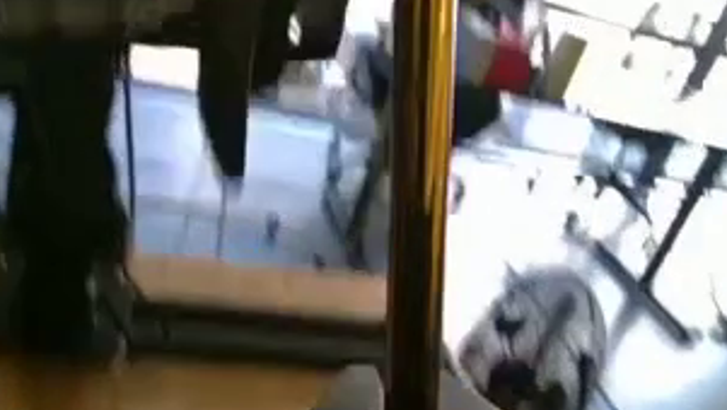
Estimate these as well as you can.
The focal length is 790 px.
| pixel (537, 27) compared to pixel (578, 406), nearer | pixel (578, 406) |
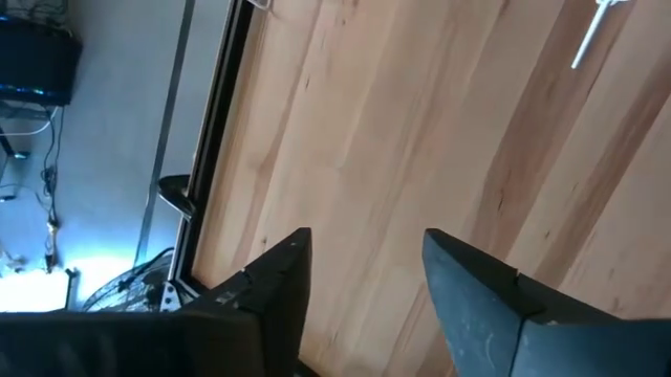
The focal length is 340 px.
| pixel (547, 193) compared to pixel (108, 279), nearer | pixel (547, 193) |
